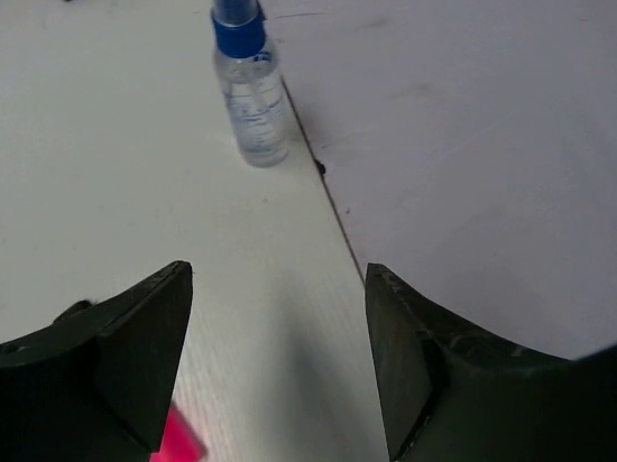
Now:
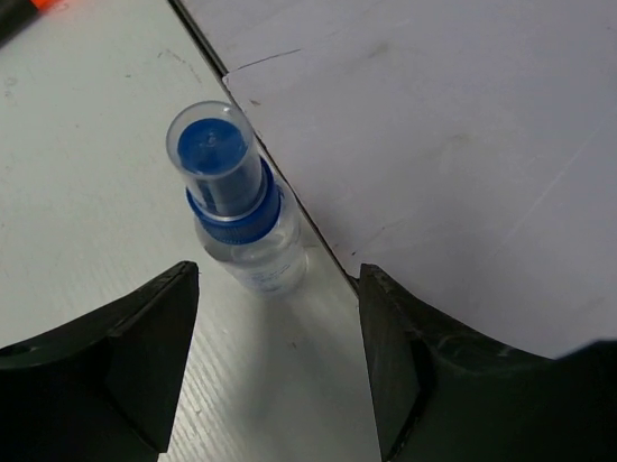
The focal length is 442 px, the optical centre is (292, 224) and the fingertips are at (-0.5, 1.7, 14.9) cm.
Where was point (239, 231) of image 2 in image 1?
[235, 40]
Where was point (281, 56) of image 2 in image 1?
[307, 15]
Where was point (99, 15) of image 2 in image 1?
out of view
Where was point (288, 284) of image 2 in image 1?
[271, 154]
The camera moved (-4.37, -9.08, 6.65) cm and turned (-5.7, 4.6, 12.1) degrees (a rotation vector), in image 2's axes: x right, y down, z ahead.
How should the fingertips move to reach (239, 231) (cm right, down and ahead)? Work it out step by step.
Match in image 1: (235, 40)
Lens distortion: small
With the camera's turn undone = (235, 40) rotated by (5.7, -4.6, -12.1) degrees = (150, 4)
Disparity in y = 4 - 231 = -227 px
Pixels from centre = 4 - 224 = -220 px
Depth = (focal length * move down - pixels from centre * move ahead) / disparity = (442 * (-9.08) - (-220) * 6.65) / (-227) = (-4013.36 - (-1463)) / (-227) = -2550.36 / (-227) = 11.2 cm
Right of the camera = (x - centre x) * depth / focal length = (239 - 292) * 11.2 / 442 = -1.3 cm
Down from the camera = (y - centre y) * depth / focal length = (231 - 224) * 11.2 / 442 = 0.2 cm
Offset = (right, down, depth) - fingertips = (-1.3, 0.2, 11.2) - (-0.5, 1.7, 14.9) = (-0.8, -1.5, -3.7) cm
Between the fingers? no
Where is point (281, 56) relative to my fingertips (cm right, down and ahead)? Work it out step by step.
Match in image 1: (307, 15)
Lens distortion: small
With the camera's turn undone = (307, 15) rotated by (5.7, -4.6, -12.1) degrees = (220, -37)
Disparity in y = -37 - 56 = -93 px
Pixels from centre = -37 - 224 = -261 px
Depth = (focal length * move down - pixels from centre * move ahead) / disparity = (442 * (-9.08) - (-261) * 6.65) / (-93) = (-4013.36 - (-1735.65)) / (-93) = -2277.71 / (-93) = 24.5 cm
Right of the camera = (x - centre x) * depth / focal length = (281 - 292) * 24.5 / 442 = -0.6 cm
Down from the camera = (y - centre y) * depth / focal length = (56 - 224) * 24.5 / 442 = -9.3 cm
Offset = (right, down, depth) - fingertips = (-0.6, -9.3, 24.5) - (-0.5, 1.7, 14.9) = (-0.1, -11.0, 9.6) cm
Between the fingers? no
